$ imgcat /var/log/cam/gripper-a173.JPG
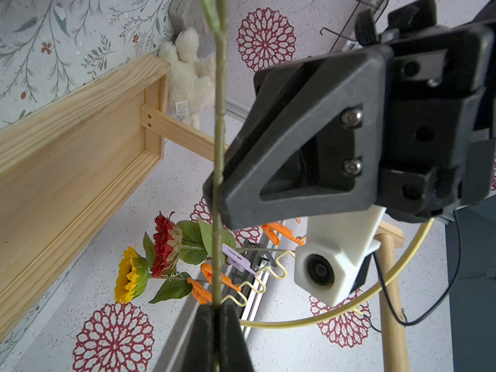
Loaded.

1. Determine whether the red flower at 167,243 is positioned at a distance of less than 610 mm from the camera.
yes
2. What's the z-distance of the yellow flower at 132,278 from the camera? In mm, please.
Maybe 398 mm.
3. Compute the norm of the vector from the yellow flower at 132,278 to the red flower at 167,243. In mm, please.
My estimate is 121 mm.
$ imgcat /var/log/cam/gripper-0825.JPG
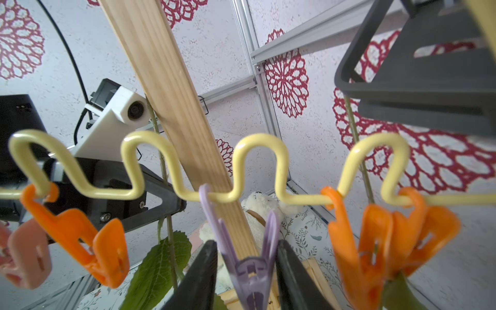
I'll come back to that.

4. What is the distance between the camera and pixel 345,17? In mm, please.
213 mm from the camera.
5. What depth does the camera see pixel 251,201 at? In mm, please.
The depth is 473 mm.
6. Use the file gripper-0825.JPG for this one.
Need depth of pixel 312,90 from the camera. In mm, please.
About 374 mm from the camera.
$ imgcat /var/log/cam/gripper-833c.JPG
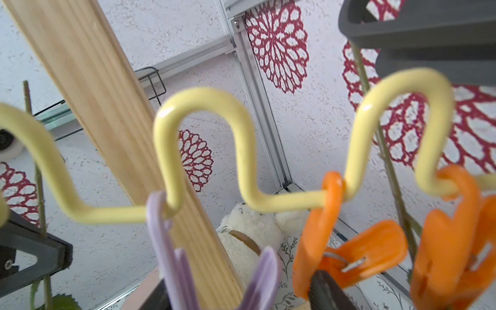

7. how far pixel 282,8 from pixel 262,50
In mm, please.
Around 123 mm, point to point.
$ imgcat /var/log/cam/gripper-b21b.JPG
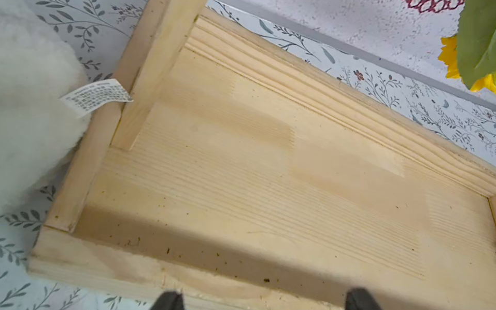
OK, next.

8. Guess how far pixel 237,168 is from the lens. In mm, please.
Somewhere near 329 mm.
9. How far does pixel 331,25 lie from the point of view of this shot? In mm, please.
About 529 mm.
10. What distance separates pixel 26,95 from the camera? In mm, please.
Estimated at 177 mm.
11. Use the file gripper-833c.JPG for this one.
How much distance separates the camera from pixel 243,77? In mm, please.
Approximately 580 mm.
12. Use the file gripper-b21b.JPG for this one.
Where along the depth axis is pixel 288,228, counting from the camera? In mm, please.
Pixel 288,228 sits about 331 mm away.
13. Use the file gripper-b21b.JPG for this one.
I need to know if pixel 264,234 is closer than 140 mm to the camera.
no
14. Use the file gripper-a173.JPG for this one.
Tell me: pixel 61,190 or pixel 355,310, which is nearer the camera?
Closer: pixel 61,190
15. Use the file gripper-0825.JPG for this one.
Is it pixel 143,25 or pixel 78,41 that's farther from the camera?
That's pixel 78,41.
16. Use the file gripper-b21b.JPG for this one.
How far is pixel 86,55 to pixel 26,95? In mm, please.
Roughly 153 mm in a straight line.
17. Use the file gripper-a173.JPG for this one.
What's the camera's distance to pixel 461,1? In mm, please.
Depth: 503 mm.
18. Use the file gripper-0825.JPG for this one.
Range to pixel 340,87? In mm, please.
The camera is 138 mm from pixel 340,87.
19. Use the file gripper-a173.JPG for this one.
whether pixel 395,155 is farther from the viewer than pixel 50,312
no
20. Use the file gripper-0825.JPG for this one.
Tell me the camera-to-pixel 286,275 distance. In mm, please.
Depth: 77 mm.
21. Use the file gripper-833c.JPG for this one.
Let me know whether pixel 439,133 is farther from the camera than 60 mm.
yes
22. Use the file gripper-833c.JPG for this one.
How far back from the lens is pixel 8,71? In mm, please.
The depth is 421 mm.
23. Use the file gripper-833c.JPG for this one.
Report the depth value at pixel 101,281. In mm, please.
Maybe 602 mm.
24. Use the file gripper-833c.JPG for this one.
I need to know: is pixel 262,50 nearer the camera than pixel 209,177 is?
yes
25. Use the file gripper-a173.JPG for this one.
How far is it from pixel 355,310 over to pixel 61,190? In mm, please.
Around 744 mm, point to point.
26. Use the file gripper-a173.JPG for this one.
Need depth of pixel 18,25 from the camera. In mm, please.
Around 206 mm.
